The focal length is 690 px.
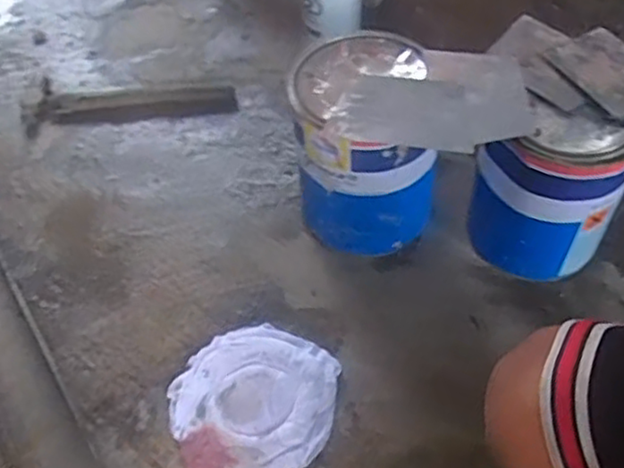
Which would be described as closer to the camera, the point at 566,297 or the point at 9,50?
the point at 566,297

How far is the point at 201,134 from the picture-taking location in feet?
3.088

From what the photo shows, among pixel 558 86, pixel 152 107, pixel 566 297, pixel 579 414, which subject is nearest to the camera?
pixel 579 414

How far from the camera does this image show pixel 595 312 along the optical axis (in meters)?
0.764

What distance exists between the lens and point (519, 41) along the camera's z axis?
726 millimetres

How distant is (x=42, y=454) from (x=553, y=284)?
57.2 cm

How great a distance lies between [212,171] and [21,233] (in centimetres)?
23.8

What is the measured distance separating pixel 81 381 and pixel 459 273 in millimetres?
431

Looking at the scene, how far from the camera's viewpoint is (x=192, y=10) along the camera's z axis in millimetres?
1090

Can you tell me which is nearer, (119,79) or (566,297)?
(566,297)

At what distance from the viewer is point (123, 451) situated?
69.1 cm

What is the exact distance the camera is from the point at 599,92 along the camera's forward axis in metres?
0.665

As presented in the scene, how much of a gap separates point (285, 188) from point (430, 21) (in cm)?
40.1

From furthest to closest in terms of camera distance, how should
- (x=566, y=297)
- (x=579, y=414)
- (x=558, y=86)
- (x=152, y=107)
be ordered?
(x=152, y=107), (x=566, y=297), (x=558, y=86), (x=579, y=414)

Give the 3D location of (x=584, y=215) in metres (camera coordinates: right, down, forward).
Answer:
(0.282, -0.019, 0.694)

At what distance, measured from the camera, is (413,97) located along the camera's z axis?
681mm

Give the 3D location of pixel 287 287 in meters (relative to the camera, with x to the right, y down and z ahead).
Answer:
(-0.028, 0.062, 0.802)

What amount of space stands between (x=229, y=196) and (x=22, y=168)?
26.8 cm

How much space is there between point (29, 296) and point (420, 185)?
456 millimetres

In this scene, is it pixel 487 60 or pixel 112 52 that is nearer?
pixel 487 60

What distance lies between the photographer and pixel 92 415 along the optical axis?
2.344ft

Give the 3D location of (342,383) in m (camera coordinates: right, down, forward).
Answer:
(0.033, 0.160, 0.734)

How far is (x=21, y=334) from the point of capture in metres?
0.753
